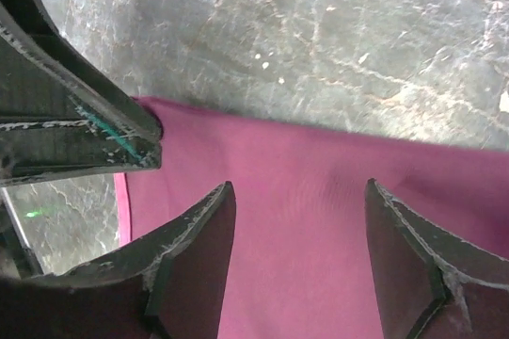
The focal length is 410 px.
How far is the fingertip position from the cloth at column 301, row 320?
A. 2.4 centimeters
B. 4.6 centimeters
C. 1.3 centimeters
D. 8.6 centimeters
D.
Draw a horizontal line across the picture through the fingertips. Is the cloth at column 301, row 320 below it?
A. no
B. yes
B.
